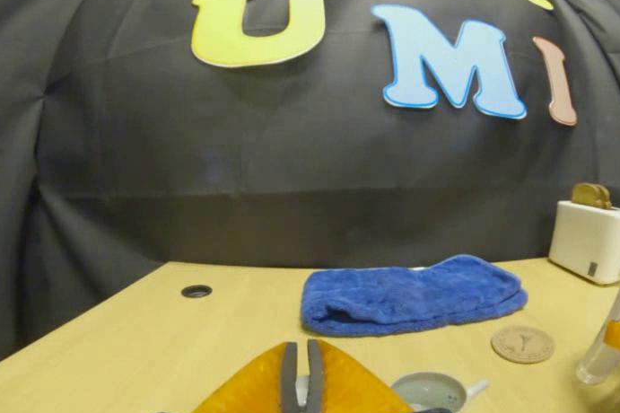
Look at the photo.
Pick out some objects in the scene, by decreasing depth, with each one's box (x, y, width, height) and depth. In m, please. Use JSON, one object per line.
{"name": "blue letter m", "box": [371, 4, 155, 115], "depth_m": 0.508}
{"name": "blue towel", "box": [301, 255, 227, 82], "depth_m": 0.387}

